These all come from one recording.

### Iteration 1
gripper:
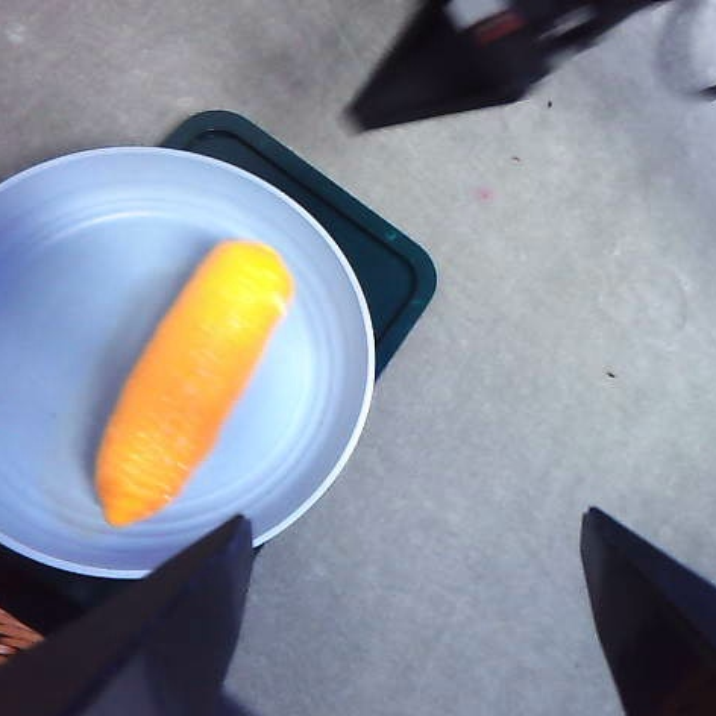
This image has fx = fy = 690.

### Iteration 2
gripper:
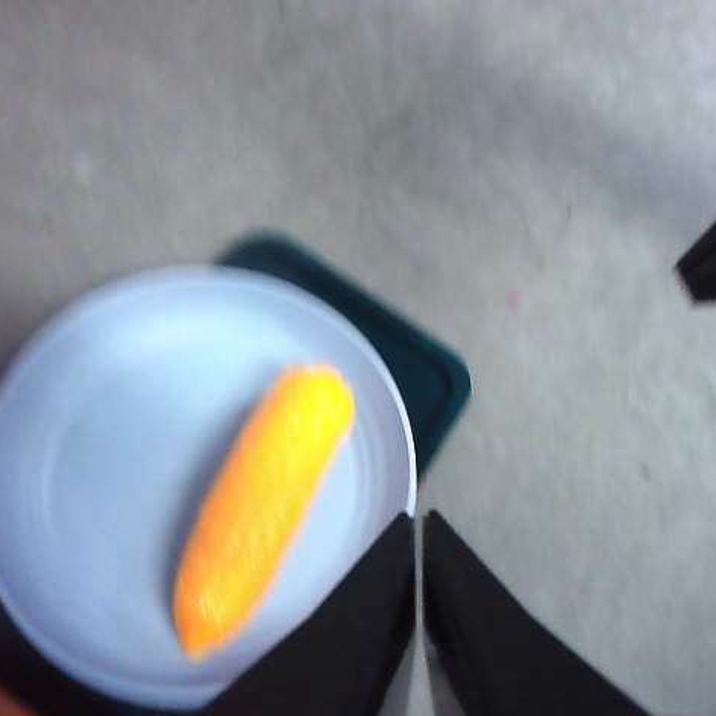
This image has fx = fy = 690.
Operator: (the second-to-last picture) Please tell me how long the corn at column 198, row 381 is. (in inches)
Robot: Around 5.7 inches.
